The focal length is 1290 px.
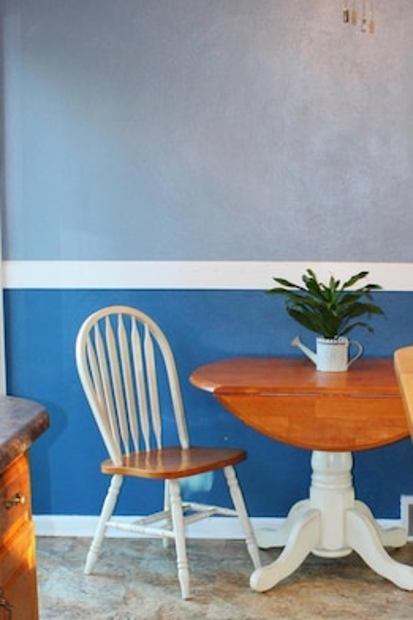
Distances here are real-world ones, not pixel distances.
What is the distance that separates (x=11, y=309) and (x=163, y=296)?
53 centimetres

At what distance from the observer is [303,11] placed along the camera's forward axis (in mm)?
4381

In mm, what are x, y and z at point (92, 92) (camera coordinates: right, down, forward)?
(-382, -736, 4476)

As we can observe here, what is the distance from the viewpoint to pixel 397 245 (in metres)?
4.41

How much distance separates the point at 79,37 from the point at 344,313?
131 centimetres

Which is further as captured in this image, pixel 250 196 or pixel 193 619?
pixel 250 196

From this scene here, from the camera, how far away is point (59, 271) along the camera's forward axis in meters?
4.55

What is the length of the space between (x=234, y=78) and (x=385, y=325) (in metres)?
0.98

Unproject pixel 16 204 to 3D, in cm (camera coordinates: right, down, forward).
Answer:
(-65, -36, 455)

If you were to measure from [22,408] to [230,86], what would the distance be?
199 centimetres

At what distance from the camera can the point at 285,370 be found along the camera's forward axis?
4.18 metres

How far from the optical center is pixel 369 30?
4286 mm

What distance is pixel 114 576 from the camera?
4.16 metres

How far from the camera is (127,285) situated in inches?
178

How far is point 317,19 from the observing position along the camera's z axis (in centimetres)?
438

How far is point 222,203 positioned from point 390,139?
61cm

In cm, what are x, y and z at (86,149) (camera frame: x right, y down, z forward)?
(-41, -55, 450)

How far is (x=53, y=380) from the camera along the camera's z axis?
459 centimetres

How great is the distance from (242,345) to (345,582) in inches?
36.3

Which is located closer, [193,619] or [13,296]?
[193,619]
